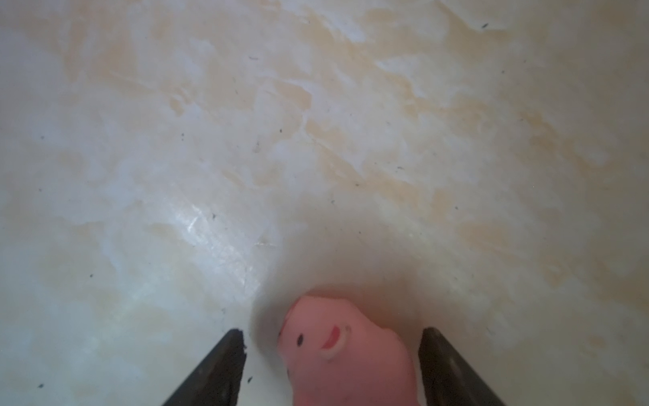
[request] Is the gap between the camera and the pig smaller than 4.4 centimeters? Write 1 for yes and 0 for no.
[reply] 0
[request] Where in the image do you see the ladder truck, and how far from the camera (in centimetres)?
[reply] Not in view.
